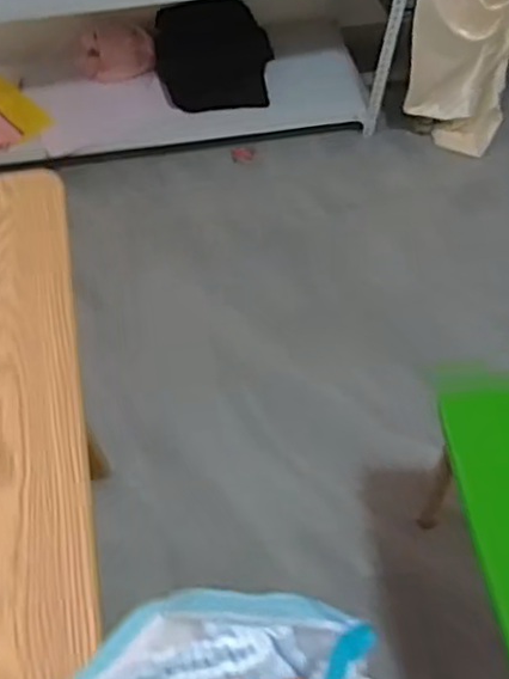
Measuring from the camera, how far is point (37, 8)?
179.4 centimetres

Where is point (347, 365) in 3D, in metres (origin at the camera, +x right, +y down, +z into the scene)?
(0.200, 0.044, 1.873)

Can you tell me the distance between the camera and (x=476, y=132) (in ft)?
7.226

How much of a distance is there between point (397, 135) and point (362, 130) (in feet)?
0.318

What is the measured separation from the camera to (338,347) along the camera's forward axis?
1878mm

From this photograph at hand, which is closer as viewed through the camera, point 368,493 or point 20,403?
point 20,403

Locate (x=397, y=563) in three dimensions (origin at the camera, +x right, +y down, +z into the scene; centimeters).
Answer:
(25.4, 39.6, 165.8)

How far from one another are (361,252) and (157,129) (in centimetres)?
68.9

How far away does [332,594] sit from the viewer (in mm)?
1586

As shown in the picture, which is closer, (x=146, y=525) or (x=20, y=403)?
(x=20, y=403)

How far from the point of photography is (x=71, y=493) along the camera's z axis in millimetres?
875

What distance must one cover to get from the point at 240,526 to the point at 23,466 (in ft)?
2.764

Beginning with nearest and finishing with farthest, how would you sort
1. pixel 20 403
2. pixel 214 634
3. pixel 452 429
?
pixel 214 634 → pixel 20 403 → pixel 452 429

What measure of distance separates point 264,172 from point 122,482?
0.972 meters

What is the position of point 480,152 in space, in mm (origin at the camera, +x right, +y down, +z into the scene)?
(628, -528, 2244)

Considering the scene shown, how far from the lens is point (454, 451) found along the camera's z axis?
127.8 centimetres

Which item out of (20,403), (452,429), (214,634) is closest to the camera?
(214,634)

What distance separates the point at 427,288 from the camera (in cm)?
237.1

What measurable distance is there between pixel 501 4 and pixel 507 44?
5.60 inches

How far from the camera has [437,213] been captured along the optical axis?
2323mm

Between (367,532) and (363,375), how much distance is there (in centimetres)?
34.9

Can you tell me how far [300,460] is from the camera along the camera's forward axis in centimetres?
177.1
